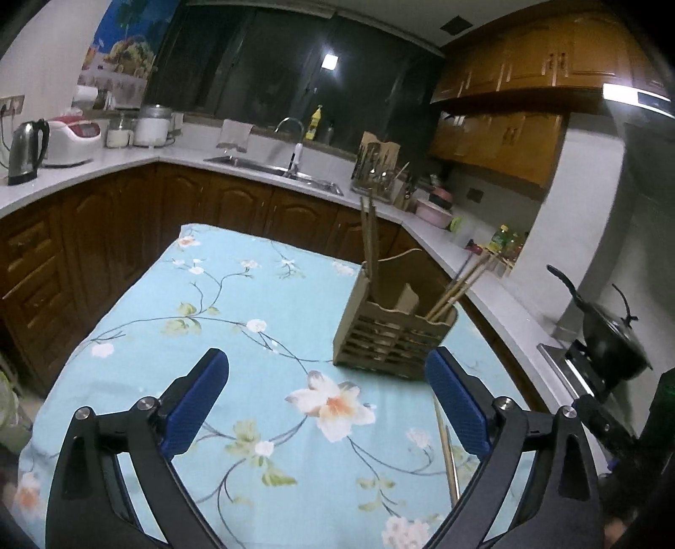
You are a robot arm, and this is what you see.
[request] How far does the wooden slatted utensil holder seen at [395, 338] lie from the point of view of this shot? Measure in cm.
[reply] 34.4 cm.
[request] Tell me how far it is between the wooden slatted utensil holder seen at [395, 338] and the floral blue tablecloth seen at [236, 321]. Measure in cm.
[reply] 23.4 cm.
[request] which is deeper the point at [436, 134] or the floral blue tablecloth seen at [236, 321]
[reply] The point at [436, 134].
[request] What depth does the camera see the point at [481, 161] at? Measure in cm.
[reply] 112.5 cm.
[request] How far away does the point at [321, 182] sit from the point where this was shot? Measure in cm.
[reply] 162.7 cm.
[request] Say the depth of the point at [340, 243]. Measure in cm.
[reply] 143.0 cm.
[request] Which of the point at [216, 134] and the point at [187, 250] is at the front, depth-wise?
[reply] The point at [187, 250].
